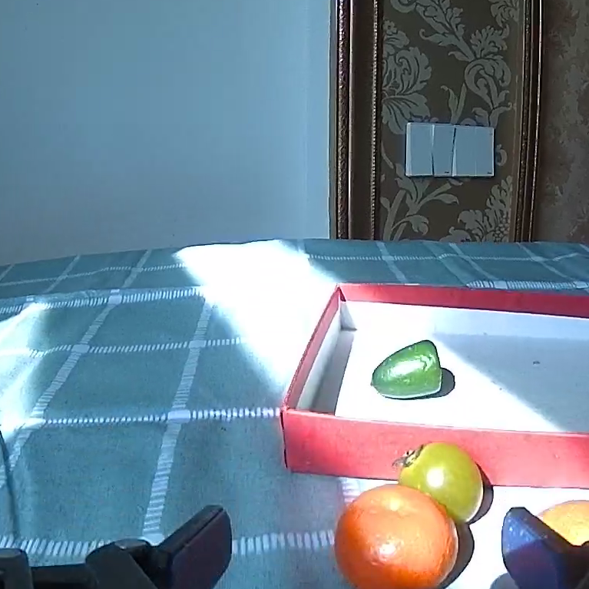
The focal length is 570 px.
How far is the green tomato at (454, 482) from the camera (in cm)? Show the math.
Physical size ≈ 3.5 cm
Endpoints: (411, 453), (481, 501)
Size in the image = √((481 − 411)² + (501 − 453)²) = 85 px
Depth = focal length × physical size / size in the image = 570 × 3.5 / 85 = 23.5 cm
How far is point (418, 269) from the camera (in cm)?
57.5
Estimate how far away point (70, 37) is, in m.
0.642
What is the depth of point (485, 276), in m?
0.557
